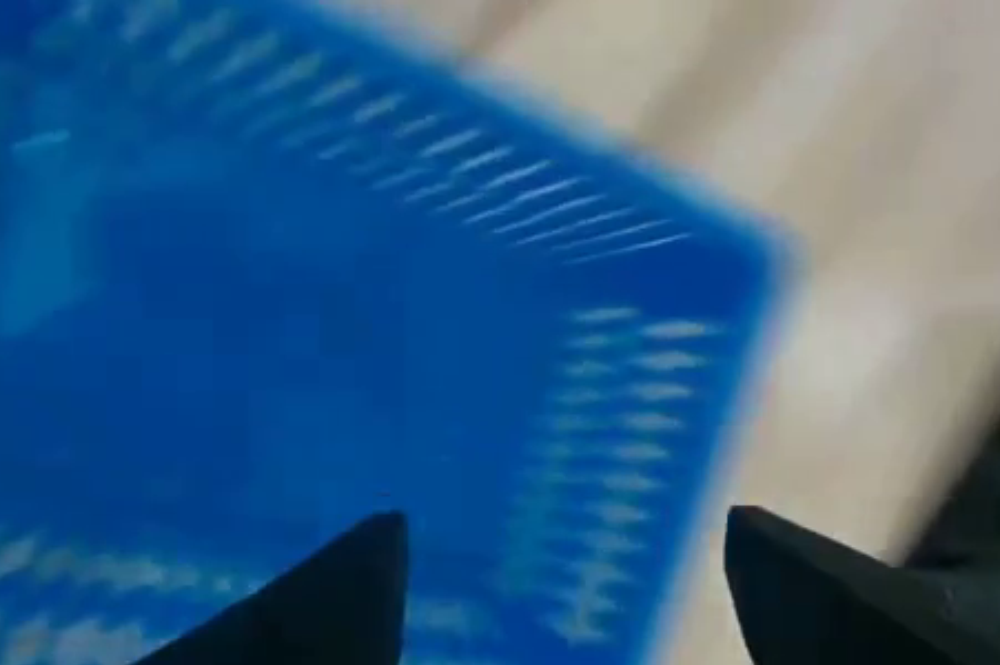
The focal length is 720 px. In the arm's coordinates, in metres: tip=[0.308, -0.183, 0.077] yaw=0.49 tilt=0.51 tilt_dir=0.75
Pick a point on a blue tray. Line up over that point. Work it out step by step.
Blue tray: at (227, 298)
Where the gripper would land: (390, 422)
Gap right in the picture ≈ -0.035 m
Gap up in the picture ≈ 0.032 m
Picture right, in the arm's axes = (cos(yaw), sin(yaw)) = (cos(0.49), sin(0.49)) = (0.882, 0.471)
Picture up, in the arm's axes = (-sin(yaw), cos(yaw)) = (-0.471, 0.882)
Move = gap right * picture right + gap up * picture up = -0.035 * (0.882, 0.471) + 0.032 * (-0.471, 0.882) = (-0.046, 0.012) m
New position = tip + move = (0.308, -0.183) + (-0.046, 0.012) = (0.262, -0.171) m
Distance to move = sqrt((-0.046)^2 + 0.012^2) = 0.048 m
Lined up before moving (within 0.02 m)? 0.048 >= 0.02, so no
